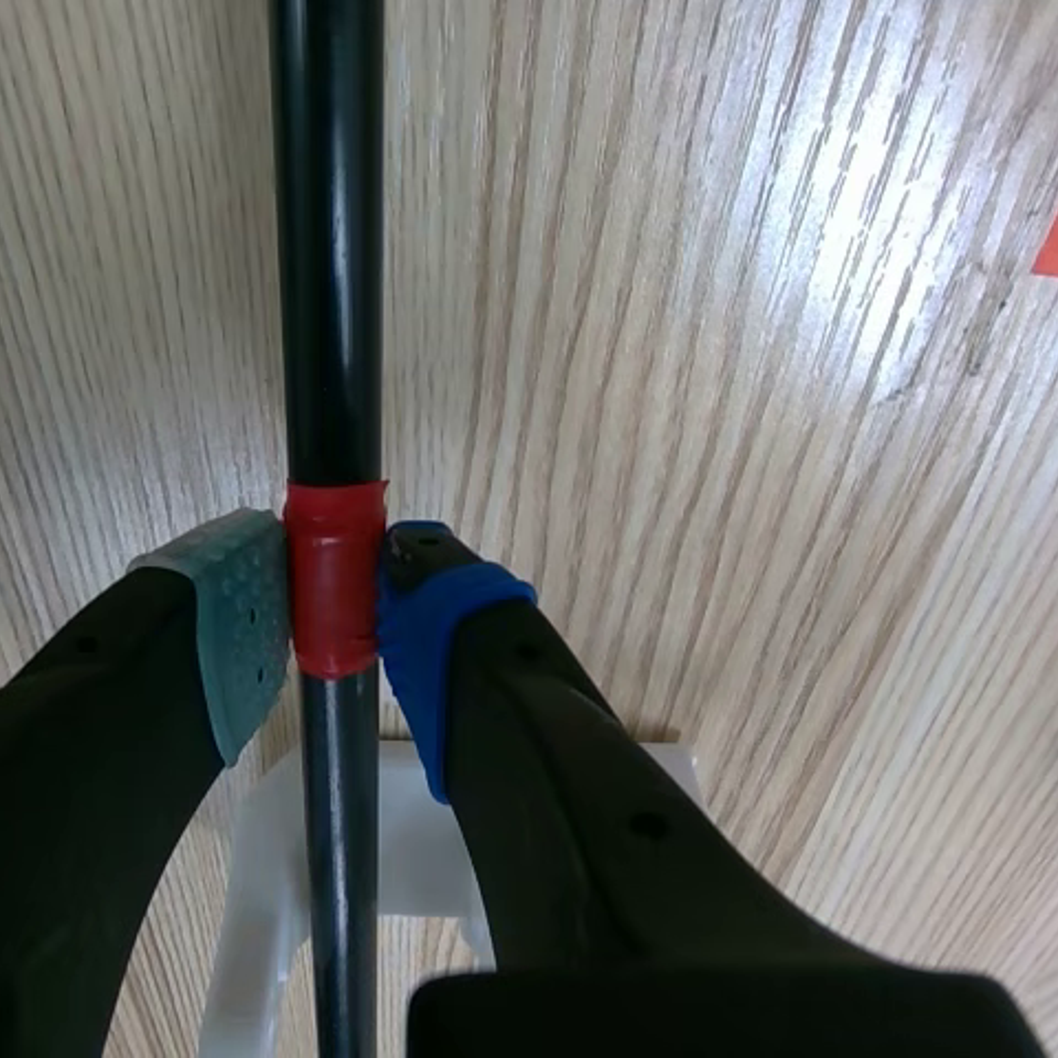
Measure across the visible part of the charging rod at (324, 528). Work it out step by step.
True size ≈ 1.2 cm
Opposite edges: (287, 529), (382, 528)
Size in the image = √((382 - 287)² + (529 - 528)²) = 95 px
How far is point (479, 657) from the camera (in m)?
0.09
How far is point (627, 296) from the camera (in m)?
0.12
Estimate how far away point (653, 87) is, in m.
0.10
